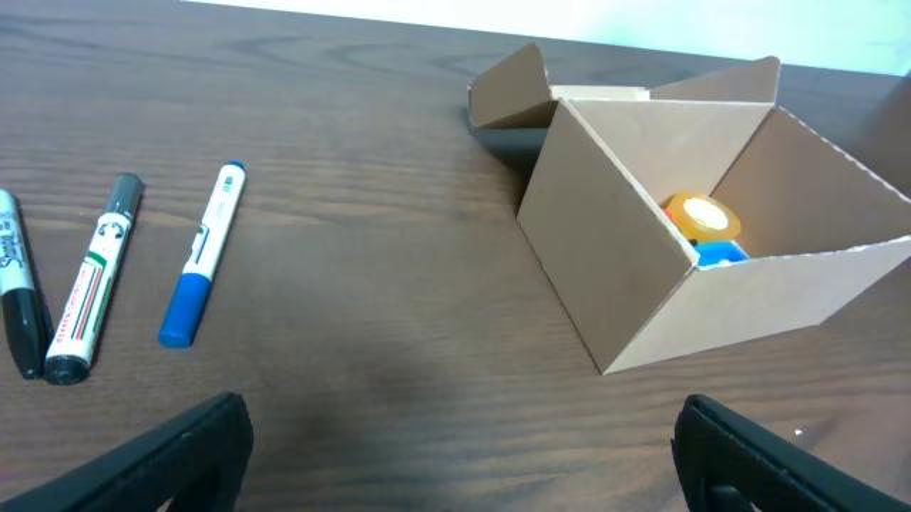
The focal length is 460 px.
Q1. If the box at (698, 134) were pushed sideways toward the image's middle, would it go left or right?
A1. Left.

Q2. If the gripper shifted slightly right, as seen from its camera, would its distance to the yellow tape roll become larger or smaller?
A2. Smaller.

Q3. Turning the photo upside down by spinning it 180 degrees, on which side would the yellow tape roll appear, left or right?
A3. Left.

